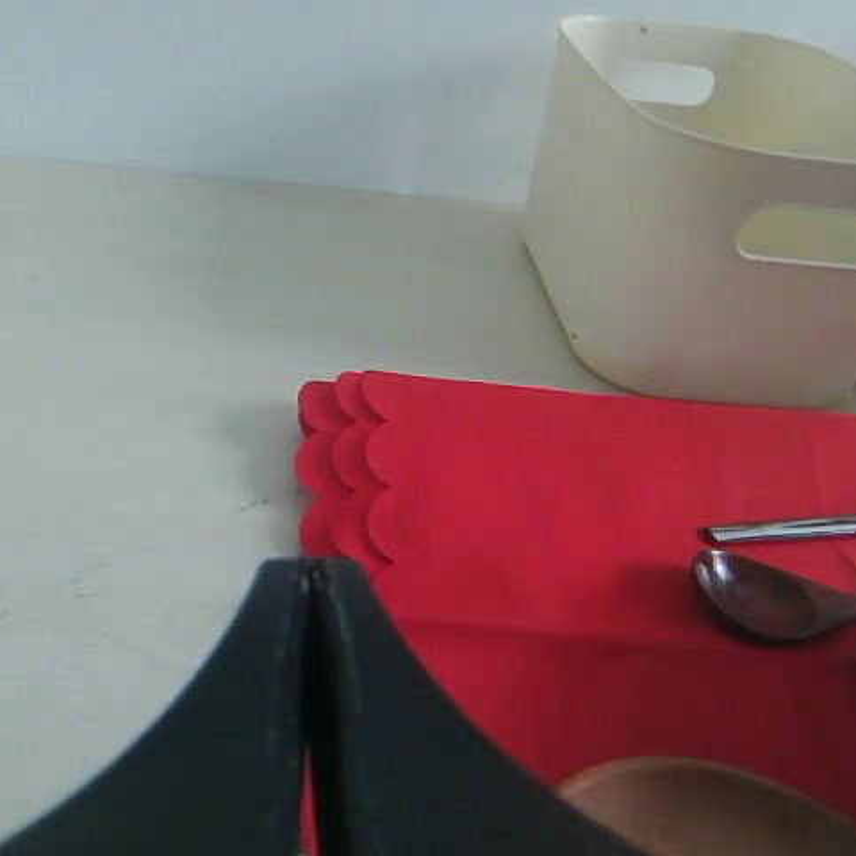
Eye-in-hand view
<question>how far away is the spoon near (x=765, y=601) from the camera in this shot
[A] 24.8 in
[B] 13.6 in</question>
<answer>B</answer>
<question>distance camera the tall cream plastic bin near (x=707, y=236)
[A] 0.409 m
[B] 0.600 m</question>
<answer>A</answer>
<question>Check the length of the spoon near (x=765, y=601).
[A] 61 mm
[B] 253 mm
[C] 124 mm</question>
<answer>A</answer>
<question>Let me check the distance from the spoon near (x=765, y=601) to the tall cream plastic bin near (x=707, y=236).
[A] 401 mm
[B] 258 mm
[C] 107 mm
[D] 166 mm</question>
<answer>D</answer>
